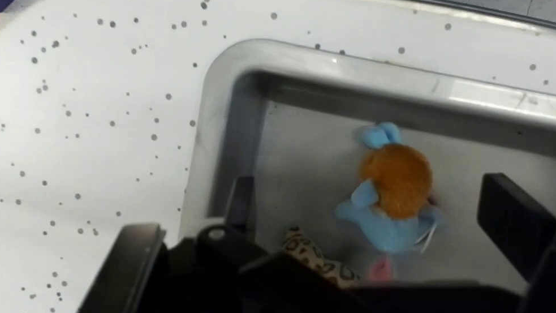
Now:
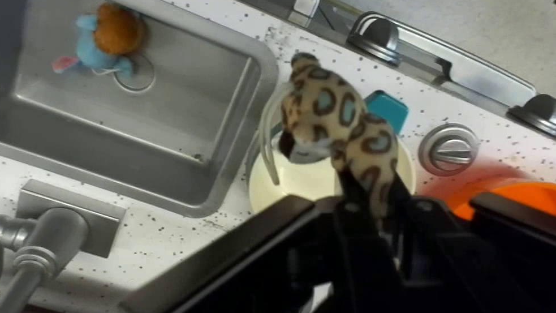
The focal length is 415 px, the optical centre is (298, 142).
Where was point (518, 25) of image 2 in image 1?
out of view
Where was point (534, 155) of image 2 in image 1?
out of view
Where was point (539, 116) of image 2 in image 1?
out of view
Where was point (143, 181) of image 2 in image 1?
out of view
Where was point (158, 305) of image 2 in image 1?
on the gripper
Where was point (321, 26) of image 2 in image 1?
out of view
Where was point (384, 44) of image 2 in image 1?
out of view
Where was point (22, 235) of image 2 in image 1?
out of view
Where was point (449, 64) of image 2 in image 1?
out of view
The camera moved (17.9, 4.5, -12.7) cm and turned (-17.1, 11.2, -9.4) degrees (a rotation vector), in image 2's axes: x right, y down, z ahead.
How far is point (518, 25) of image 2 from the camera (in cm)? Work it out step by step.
Match in image 1: out of view, so can't triangulate
Depth by eye ~ 90.7 cm
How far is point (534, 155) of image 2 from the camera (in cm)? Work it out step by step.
Match in image 1: out of view, so can't triangulate
Depth by eye ~ 39.0 cm
